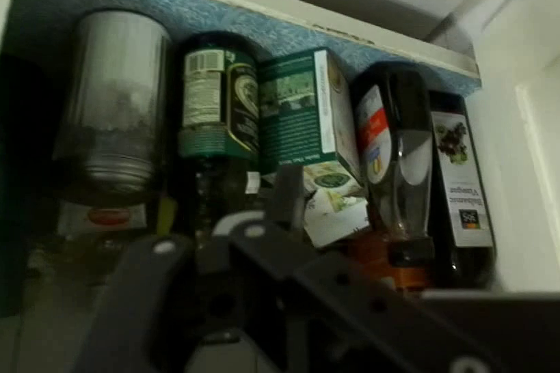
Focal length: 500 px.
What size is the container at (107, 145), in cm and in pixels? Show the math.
Actual size ≈ 14.4 cm
Opposite edges: (104, 204), (117, 11)
Apparent size = √((117 - 104)² + (204 - 11)²) = 193 px
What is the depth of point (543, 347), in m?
0.084
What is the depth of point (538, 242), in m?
0.398
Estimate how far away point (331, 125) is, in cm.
41.2
